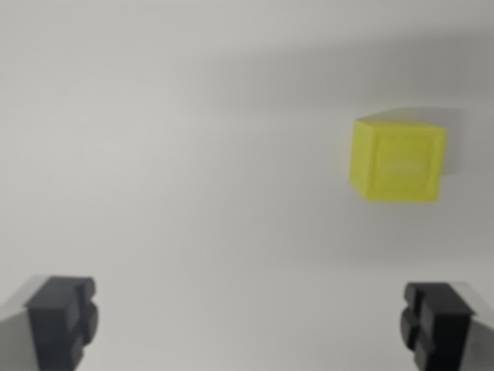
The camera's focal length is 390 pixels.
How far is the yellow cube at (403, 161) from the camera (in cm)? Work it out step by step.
Real size ≈ 6.6 cm
Endpoints: (352, 157), (441, 165)
Apparent size = sqrt((441 - 352)^2 + (165 - 157)^2) = 89 px
Depth = focal length * real size / apparent size = 390 * 6.6 / 89 = 28.9 cm
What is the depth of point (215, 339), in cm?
39.1
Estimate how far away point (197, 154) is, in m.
0.341
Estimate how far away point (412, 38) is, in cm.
31.2
